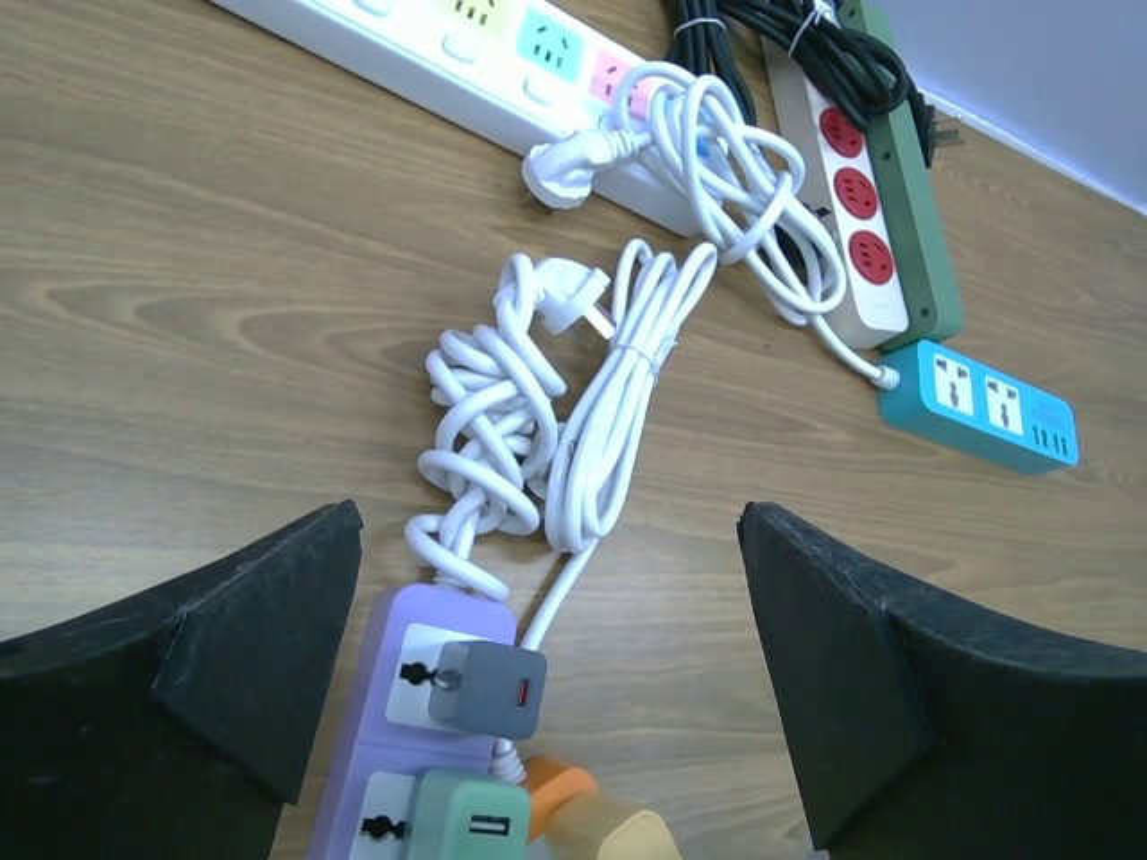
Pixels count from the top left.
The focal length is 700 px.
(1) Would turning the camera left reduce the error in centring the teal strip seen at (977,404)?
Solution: no
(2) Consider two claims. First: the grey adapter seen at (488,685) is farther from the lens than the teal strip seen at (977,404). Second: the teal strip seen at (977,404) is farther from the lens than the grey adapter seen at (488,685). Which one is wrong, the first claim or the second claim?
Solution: the first claim
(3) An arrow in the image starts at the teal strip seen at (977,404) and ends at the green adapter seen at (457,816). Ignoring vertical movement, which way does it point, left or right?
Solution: left
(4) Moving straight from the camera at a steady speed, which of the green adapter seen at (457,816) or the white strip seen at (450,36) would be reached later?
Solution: the white strip
